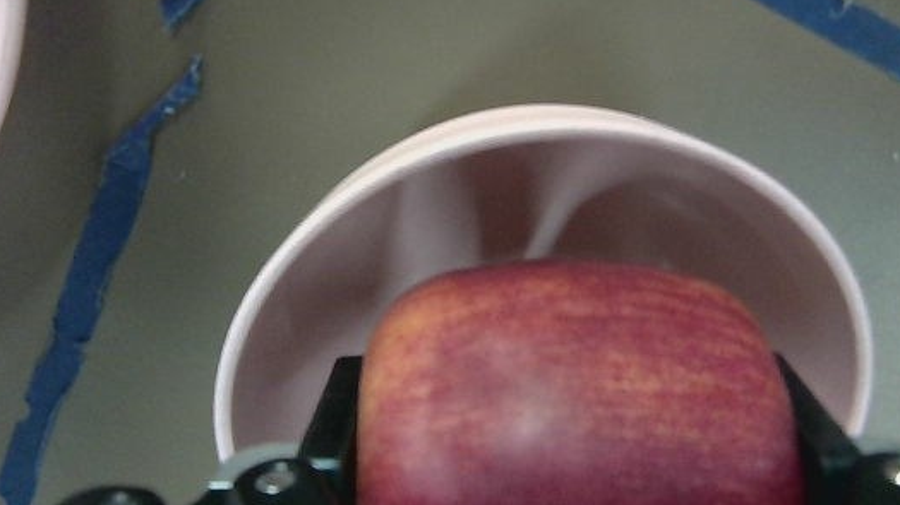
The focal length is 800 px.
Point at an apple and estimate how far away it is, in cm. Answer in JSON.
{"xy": [578, 447], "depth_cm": 11.7}
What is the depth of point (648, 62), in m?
0.176
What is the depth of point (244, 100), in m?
0.172
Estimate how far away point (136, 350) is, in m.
0.197
